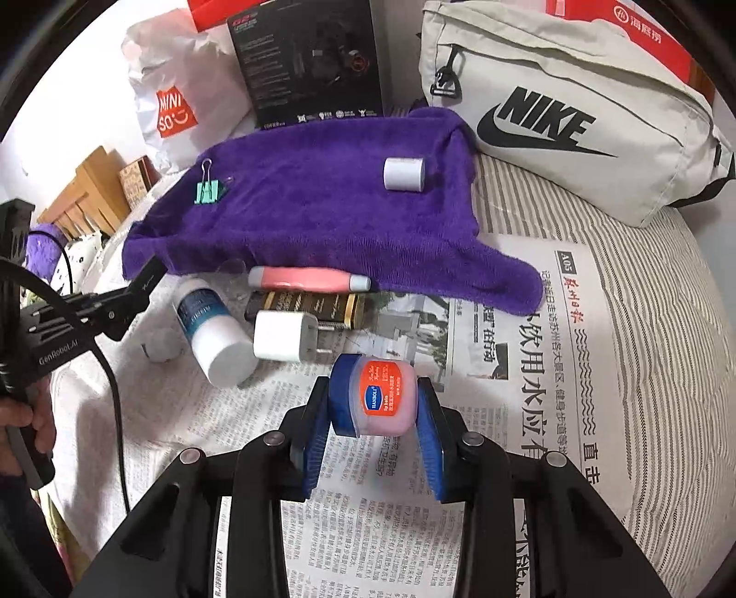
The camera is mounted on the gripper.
<question>Taking the small pink jar seen at 380,403 as the reference, how far behind it is the newspaper seen at 529,368 in depth?</question>
<answer>0.039 meters</answer>
<question>What's the z-distance of pixel 461,205 from the camera?</question>
<answer>0.169 meters</answer>
<question>I need to know if pixel 142,259 is closer than 0.5 meters to the camera. Yes or no?</question>
<answer>yes</answer>
<question>What's the camera's distance to pixel 430,192?</question>
<answer>0.224 meters</answer>
<question>What's the distance from my viewpoint to pixel 617,301?</question>
<answer>0.157 meters</answer>
<question>Can you tell if pixel 287,153 is more than 0.5 meters away from the camera? Yes or no?</question>
<answer>no</answer>
<question>Give the 3D distance separating the small pink jar seen at 380,403 and the newspaper seen at 529,368.</question>
<answer>0.094 meters</answer>
